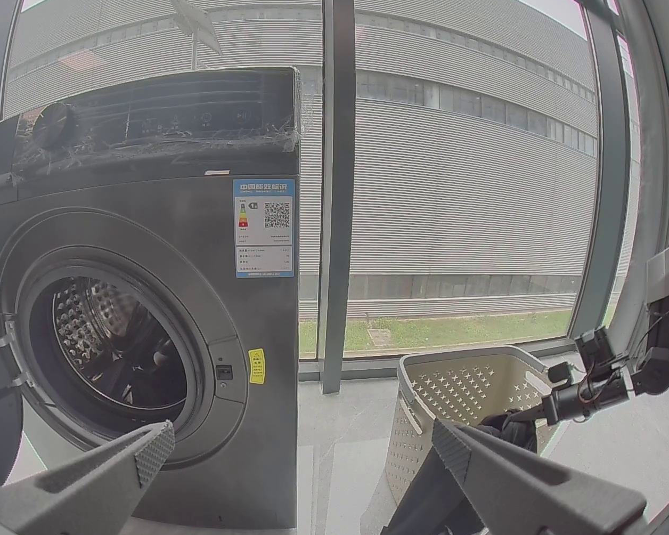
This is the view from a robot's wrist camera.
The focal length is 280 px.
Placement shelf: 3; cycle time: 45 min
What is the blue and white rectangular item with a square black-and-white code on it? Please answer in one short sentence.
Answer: It is an energy label.
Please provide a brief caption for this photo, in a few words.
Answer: Robot grippers near an open washing machine
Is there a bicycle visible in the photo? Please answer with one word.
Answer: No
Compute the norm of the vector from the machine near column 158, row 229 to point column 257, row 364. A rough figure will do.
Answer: Around 206 millimeters.
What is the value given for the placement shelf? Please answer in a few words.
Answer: Shelf 3
